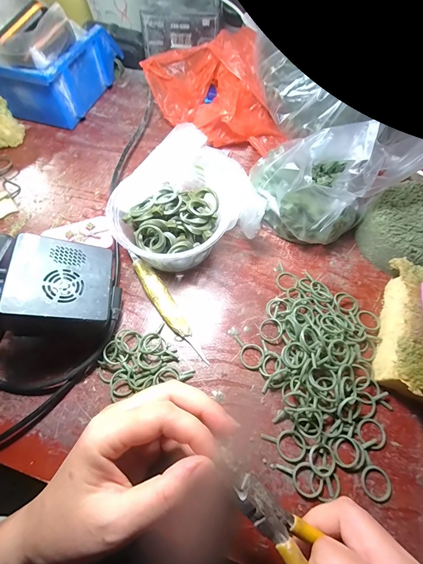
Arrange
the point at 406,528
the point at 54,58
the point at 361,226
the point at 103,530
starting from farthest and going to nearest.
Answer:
the point at 54,58
the point at 361,226
the point at 406,528
the point at 103,530

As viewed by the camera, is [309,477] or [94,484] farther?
[309,477]

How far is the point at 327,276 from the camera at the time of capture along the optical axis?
11.65 inches

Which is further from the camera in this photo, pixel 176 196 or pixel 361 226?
pixel 361 226

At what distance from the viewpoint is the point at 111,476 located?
16.1 centimetres

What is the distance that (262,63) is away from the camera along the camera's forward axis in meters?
0.374

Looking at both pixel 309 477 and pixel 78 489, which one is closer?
pixel 78 489

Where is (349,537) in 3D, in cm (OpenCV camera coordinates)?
(8.0, 14.9, 16.0)

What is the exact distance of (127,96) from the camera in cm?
45.3

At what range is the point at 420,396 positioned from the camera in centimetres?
21.0

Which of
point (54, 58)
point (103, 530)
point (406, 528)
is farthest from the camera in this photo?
point (54, 58)

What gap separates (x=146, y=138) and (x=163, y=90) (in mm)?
70

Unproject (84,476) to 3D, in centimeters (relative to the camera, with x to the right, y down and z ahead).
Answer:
(-7.3, 11.1, 15.6)

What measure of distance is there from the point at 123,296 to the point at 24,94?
1.092 feet

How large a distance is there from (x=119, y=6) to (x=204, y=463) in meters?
0.622

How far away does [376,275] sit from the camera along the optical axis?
0.978 feet

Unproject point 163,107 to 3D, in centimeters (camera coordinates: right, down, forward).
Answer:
(-6.9, -25.3, 39.6)

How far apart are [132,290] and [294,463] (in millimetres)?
213

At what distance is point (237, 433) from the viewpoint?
0.227 m

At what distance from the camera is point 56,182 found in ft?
1.181

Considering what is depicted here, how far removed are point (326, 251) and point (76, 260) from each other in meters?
0.259

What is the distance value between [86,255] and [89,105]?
0.323 m

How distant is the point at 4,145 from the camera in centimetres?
38.1
